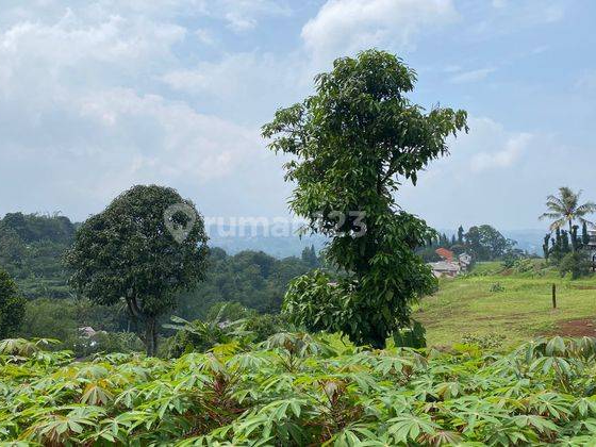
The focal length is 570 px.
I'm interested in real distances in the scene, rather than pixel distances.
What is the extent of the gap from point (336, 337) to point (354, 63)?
3693mm

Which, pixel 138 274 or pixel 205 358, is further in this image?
pixel 138 274

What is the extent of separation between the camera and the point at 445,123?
588cm

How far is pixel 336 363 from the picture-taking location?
247 cm

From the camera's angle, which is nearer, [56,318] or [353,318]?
[353,318]

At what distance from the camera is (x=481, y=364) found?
2.80 metres

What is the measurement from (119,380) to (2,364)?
122cm

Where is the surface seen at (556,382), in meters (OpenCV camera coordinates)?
(1.03, 0.63, 2.32)

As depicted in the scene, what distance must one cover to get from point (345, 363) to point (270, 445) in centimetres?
77

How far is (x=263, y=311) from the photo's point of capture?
95.5 feet

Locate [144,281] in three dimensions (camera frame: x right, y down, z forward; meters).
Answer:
(-3.91, 1.47, 14.18)

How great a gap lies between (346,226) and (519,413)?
4.06 m

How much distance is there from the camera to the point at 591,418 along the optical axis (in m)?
1.83

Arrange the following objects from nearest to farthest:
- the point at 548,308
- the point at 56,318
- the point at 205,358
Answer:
the point at 205,358
the point at 548,308
the point at 56,318

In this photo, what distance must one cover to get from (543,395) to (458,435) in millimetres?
408

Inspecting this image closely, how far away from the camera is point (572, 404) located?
1897 millimetres

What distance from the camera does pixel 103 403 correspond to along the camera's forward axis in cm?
201

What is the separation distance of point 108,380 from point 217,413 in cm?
46

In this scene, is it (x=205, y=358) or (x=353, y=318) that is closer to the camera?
(x=205, y=358)

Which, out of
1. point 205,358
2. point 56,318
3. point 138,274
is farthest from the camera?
point 56,318

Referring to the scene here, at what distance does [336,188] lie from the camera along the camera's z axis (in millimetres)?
5873

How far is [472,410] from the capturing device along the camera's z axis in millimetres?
1821

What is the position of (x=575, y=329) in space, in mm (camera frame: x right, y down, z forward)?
(6001, 2298, 12655)
